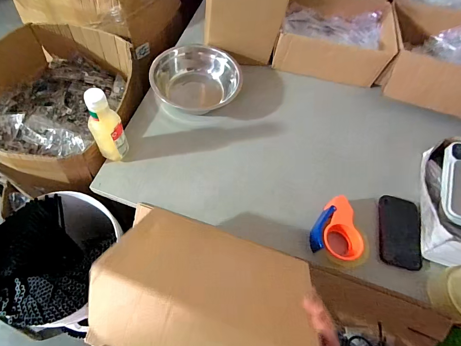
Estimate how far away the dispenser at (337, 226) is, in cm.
60.7
